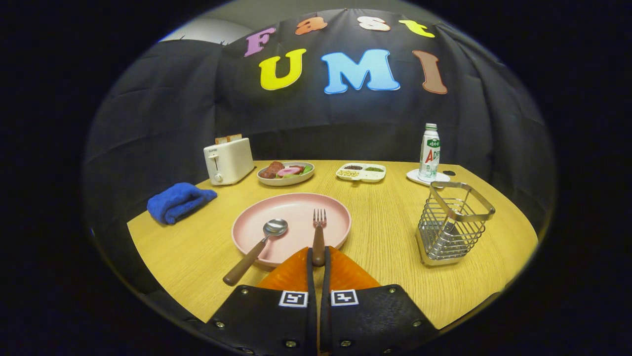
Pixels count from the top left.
Operator: Would you say point (286, 155) lies more than 40 cm from where the camera is?
Robot: Yes
Operator: Would you say point (258, 123) lies more than 200 cm from where the camera is?
Robot: No
Operator: Would you say point (405, 250) lies more than 8 cm from where the camera is?
Robot: Yes
Operator: Would you say the table located at (385, 247) lies more than 40 cm from where the camera is?
Robot: No
